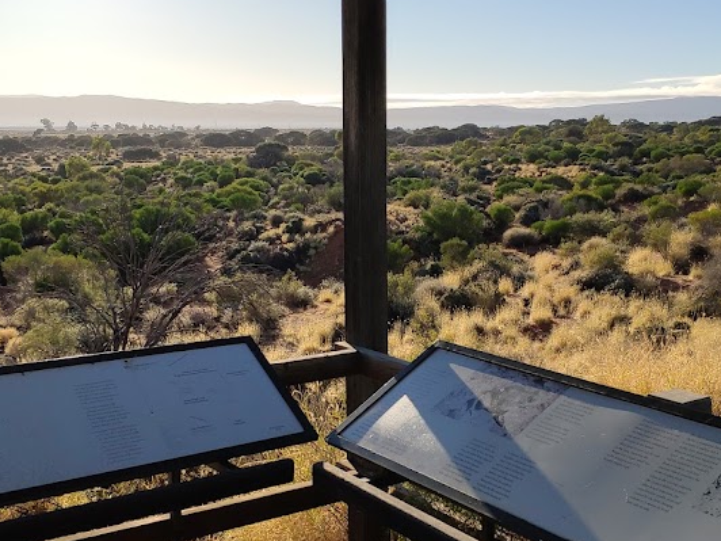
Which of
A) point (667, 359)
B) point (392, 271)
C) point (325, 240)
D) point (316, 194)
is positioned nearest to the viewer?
point (667, 359)

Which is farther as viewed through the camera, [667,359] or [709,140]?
[709,140]

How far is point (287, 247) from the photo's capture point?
20.0 metres

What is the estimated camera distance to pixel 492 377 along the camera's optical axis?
303cm

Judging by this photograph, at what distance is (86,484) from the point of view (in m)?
2.76

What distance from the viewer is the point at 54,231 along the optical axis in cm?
2103

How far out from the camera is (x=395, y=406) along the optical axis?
10.3 feet

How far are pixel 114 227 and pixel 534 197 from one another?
15.8 metres

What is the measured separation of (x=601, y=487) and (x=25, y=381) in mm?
1927

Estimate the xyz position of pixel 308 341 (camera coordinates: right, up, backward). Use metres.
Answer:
(-0.72, -0.99, -12.64)

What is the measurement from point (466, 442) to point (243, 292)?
1215 centimetres

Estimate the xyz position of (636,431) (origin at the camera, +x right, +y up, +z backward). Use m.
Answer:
(0.76, -0.44, -2.46)

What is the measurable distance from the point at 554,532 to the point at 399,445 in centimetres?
77

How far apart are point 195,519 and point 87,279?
11218mm

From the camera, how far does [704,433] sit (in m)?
2.33

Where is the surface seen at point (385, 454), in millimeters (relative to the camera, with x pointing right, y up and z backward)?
(82, -597, -2922)

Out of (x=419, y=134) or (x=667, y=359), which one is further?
(x=419, y=134)

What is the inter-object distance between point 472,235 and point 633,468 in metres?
17.5

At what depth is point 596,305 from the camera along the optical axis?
45.4ft

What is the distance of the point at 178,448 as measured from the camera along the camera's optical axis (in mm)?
3008

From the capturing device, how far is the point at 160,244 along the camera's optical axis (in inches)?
356

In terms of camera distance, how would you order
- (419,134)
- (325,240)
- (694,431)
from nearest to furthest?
(694,431)
(325,240)
(419,134)

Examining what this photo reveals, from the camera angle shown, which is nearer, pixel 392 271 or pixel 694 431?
pixel 694 431
